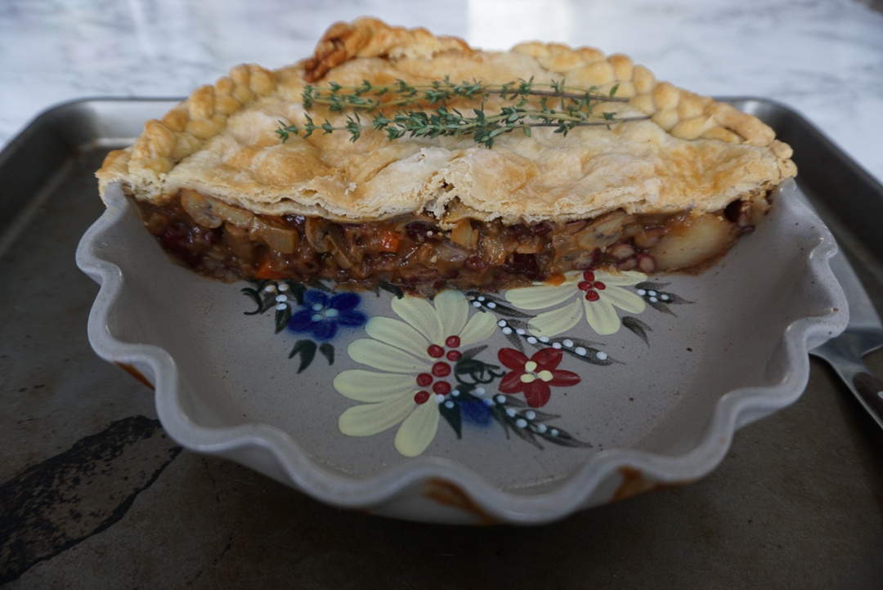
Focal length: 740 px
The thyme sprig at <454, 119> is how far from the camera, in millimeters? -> About 274 mm.
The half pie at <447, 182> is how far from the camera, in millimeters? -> About 260 mm.
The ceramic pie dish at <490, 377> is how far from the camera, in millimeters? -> About 257 mm.
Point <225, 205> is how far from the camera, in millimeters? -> About 270 mm.
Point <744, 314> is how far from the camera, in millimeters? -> About 270 mm.
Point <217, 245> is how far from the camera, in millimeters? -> About 284 mm.
